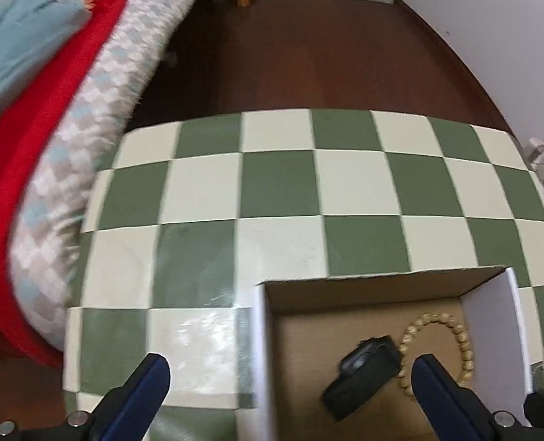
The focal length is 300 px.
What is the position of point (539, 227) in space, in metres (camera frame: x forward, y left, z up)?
(0.239, -0.304, 0.008)

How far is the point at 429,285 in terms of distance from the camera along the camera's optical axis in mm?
175

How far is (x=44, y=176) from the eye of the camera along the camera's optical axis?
27.7 centimetres

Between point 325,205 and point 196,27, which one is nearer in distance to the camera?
point 325,205

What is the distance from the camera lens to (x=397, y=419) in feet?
0.545

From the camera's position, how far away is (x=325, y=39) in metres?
1.212

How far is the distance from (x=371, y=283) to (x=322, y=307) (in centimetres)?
5.1

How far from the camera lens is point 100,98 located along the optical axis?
0.368m

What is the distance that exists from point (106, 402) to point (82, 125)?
39.1cm

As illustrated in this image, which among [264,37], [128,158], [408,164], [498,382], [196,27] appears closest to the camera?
[498,382]

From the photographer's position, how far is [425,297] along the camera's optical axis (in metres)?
0.199

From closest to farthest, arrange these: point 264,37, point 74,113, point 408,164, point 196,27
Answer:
point 408,164
point 74,113
point 264,37
point 196,27

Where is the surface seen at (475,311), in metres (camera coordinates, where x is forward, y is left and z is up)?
(0.184, -0.159, -0.065)

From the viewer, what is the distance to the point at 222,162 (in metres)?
0.286

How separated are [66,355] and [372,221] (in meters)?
0.299

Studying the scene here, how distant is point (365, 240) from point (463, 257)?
3.79 inches

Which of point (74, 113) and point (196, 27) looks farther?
point (196, 27)

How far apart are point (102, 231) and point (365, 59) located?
125.7 centimetres

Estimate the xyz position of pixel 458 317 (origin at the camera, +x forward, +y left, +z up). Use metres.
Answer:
(0.199, -0.153, -0.074)

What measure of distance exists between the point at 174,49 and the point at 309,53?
0.640 meters

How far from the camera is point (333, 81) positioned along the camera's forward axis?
3.373 ft

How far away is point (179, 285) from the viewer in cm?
22.7

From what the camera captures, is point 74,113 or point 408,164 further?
point 74,113
